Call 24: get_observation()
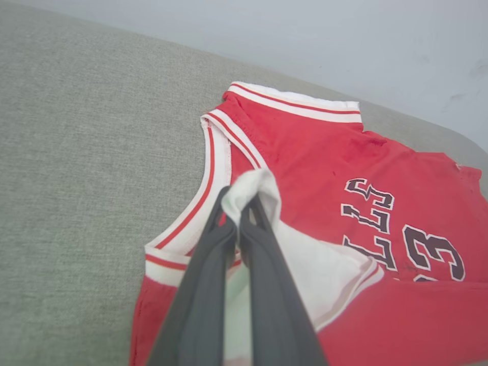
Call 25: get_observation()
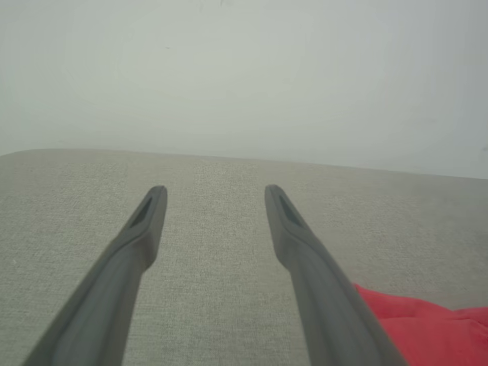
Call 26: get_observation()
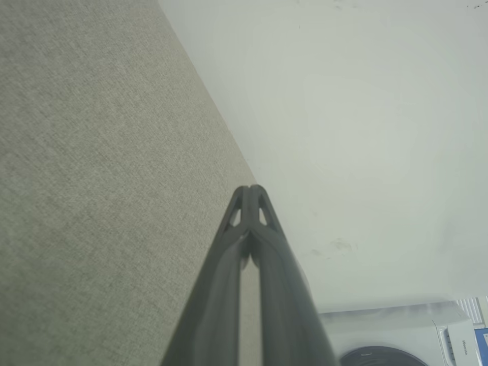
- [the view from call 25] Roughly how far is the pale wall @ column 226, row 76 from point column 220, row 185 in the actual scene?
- 29.5 centimeters
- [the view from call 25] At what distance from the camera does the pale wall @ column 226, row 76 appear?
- 54.1 centimeters
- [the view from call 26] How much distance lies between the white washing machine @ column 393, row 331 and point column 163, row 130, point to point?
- 131.9 centimeters
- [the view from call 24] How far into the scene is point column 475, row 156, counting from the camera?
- 45.1 centimeters
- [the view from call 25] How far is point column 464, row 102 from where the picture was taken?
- 62.7 centimeters
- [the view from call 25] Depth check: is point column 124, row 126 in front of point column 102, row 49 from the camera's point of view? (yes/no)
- No
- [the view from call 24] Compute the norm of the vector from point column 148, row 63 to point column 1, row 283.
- 24.8 centimeters
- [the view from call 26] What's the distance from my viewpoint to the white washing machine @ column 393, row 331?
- 107.8 centimeters
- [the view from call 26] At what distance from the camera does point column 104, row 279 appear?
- 16.5 centimeters
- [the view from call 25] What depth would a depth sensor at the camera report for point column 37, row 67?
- 49.1 centimeters
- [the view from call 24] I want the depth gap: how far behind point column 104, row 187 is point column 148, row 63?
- 10.6 centimeters
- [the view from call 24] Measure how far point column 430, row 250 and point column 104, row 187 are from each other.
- 31.0 centimeters
